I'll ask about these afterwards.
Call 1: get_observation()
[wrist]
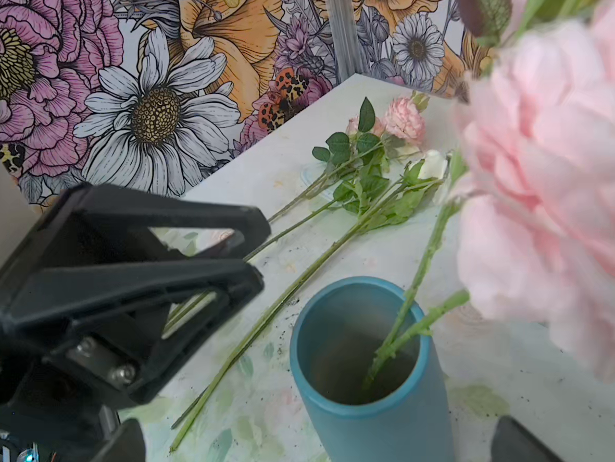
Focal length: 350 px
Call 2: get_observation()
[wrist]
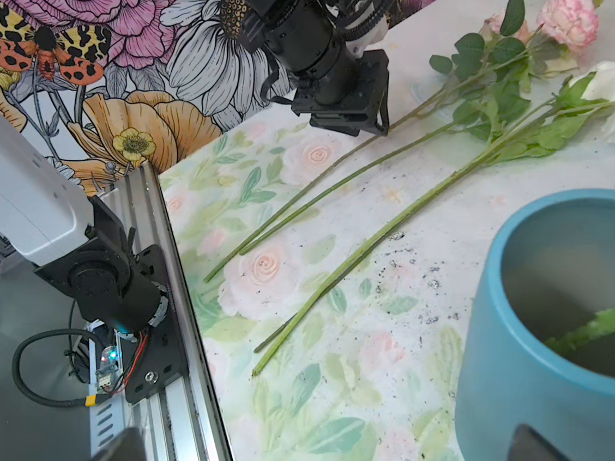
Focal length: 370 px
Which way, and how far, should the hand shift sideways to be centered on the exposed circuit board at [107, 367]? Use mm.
248 millimetres to the left
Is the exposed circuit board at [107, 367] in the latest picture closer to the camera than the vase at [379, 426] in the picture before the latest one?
No
